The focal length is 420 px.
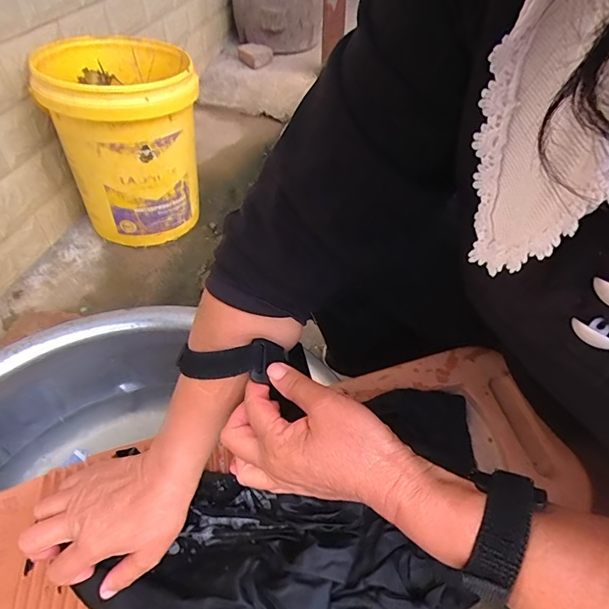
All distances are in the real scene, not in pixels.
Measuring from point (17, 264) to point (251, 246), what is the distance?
83.6 centimetres

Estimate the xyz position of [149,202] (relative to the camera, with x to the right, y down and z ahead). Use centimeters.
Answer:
(-34.4, -22.7, 92.8)

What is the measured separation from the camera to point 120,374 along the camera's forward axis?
60.9 cm

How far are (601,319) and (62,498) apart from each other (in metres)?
0.400

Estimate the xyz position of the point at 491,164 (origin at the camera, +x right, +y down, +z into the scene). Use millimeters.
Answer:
(85, -64, 192)

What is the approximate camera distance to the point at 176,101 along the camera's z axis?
0.819m

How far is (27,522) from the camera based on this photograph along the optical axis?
0.458 metres

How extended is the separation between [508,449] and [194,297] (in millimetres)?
682

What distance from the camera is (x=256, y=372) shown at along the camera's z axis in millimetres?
299

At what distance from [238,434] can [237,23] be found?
1.792 metres

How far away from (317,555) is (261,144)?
1260mm

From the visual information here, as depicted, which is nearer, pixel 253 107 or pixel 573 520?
pixel 573 520

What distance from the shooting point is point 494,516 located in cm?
21.4

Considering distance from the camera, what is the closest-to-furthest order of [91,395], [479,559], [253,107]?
[479,559]
[91,395]
[253,107]

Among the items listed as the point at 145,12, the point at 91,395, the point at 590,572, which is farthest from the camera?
the point at 145,12

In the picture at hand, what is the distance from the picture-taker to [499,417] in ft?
1.329

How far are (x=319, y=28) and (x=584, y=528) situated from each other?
73.16 inches

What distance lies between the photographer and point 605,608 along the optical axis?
180 mm

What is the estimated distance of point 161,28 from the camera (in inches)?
48.21

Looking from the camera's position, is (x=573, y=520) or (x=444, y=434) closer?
(x=573, y=520)

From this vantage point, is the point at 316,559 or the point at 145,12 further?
the point at 145,12

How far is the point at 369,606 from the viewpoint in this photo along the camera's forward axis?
329 mm

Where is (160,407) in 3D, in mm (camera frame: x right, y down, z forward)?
(-214, 153, 622)
